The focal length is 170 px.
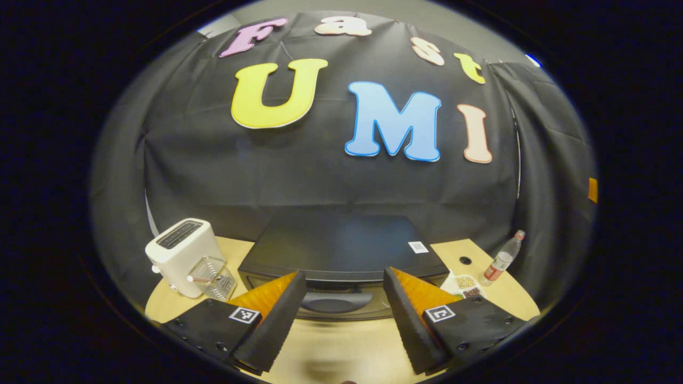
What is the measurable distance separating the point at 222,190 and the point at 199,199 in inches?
5.48

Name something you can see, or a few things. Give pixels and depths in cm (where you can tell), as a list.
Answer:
- door handle [334,303]
- table [331,352]
- electric oven [342,250]: 28.6 cm

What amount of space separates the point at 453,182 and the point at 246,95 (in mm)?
876

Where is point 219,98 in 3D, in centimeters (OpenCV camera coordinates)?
(-46.1, -41.6, 40.6)

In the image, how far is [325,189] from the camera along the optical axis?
56.5 centimetres

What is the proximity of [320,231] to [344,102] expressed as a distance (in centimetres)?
46.5

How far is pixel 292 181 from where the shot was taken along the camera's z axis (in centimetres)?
54.2

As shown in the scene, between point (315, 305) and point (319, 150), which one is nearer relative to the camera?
point (315, 305)

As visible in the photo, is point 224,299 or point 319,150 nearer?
point 224,299

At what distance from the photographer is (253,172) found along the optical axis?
0.512 metres

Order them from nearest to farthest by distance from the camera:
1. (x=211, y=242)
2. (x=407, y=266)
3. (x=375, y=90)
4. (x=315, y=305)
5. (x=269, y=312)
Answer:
(x=269, y=312) < (x=315, y=305) < (x=407, y=266) < (x=211, y=242) < (x=375, y=90)

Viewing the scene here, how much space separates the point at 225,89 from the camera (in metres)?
0.399

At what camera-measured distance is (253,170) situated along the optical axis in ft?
1.678

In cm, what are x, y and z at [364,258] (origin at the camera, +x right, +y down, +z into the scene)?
(3.8, 11.8, 26.6)

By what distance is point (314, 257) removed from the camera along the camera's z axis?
0.856 ft

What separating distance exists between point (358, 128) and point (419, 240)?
1.406 ft

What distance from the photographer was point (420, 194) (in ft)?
1.966

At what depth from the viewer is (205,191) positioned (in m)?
0.498
